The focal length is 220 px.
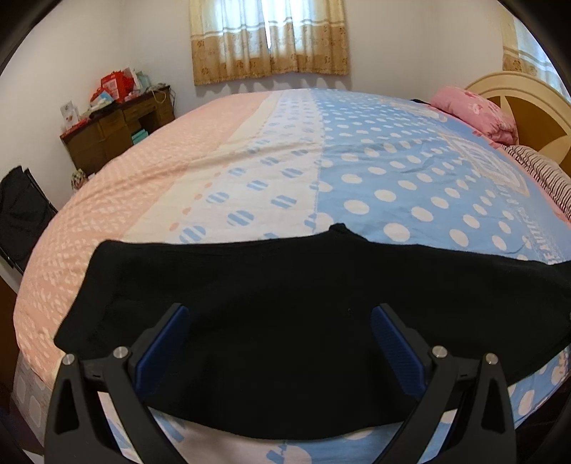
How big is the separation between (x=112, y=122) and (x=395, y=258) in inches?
77.07

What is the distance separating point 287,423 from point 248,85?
2.42m

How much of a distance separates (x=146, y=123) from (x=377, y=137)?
7.431ft

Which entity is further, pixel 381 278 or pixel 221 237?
pixel 221 237

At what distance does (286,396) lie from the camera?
107mm

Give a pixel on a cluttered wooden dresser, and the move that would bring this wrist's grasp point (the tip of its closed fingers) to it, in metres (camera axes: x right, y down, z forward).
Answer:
[114,125], offset (-1.296, -0.970, 1.045)

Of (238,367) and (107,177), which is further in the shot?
(107,177)

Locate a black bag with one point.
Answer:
[21, 218]

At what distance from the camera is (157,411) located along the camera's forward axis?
9.4 centimetres

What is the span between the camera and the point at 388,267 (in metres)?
0.17

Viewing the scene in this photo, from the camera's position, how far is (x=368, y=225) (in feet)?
0.74

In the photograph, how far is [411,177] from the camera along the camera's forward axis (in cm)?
29.6

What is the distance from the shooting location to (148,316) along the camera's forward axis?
14.2cm

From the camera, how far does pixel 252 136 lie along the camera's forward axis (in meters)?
0.44

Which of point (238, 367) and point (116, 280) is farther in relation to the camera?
point (116, 280)

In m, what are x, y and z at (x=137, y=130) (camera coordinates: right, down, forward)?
(-1.364, -1.096, 1.594)

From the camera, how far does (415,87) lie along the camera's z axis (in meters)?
1.47

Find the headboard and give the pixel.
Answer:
[528, 96]

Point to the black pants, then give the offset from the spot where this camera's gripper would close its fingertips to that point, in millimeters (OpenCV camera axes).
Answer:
(286, 307), offset (6, 11, 22)

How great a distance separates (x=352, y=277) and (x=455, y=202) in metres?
0.24

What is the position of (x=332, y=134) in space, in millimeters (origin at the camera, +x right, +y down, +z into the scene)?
(121, -243, 435)
